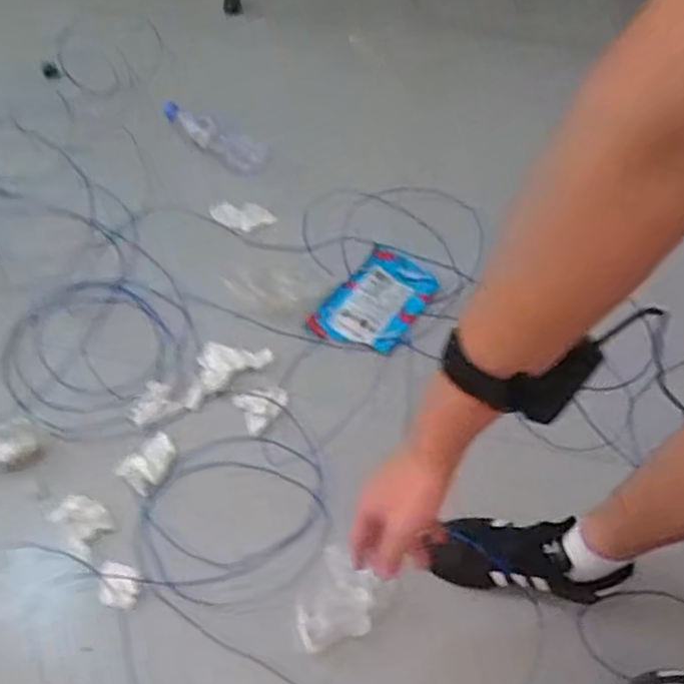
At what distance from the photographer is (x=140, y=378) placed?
43.61 inches

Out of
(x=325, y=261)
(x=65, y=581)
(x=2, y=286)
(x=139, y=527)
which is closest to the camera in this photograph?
(x=65, y=581)

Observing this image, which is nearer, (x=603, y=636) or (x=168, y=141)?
(x=603, y=636)

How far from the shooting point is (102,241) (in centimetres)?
125.3

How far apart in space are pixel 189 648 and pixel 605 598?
2.056ft

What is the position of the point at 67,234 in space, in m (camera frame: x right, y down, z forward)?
(-0.507, -0.195, 1.249)

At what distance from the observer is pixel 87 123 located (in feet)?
4.600

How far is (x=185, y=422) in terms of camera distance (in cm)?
107.7

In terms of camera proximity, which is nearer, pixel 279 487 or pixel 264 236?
pixel 279 487

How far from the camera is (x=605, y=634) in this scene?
106.1 centimetres

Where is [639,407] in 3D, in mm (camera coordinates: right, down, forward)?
(471, 110, 1185)

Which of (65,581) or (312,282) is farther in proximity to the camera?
(312,282)

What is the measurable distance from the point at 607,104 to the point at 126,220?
3.592ft

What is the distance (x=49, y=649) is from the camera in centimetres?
85.1

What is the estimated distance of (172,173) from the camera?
4.540 feet

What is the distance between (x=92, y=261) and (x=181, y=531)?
1.739 ft

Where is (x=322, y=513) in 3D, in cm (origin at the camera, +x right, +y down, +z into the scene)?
(-3.3, 25.8, 102.9)

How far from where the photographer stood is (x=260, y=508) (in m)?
1.026

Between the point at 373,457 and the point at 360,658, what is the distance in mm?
287

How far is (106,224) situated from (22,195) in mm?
177

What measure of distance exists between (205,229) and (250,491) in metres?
0.521

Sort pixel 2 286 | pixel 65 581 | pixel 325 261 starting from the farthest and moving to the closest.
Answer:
pixel 325 261
pixel 2 286
pixel 65 581

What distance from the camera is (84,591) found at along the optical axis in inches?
35.12
